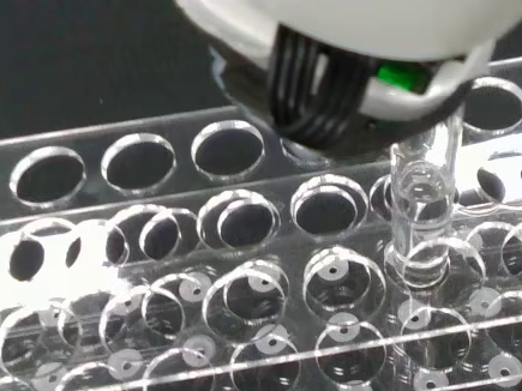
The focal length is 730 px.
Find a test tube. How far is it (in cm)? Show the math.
Location: (424, 161)
Opposite edges: (391, 197), (454, 199)
Size in the image = √((454 - 391)² + (199 - 197)²) = 63 px
Physical size ≈ 1.5 cm
Depth = focal length × physical size / size in the image = 730 × 1.5 / 63 = 17.4 cm
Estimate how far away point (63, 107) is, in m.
0.307
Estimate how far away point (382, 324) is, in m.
0.177
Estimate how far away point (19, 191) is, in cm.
19.5
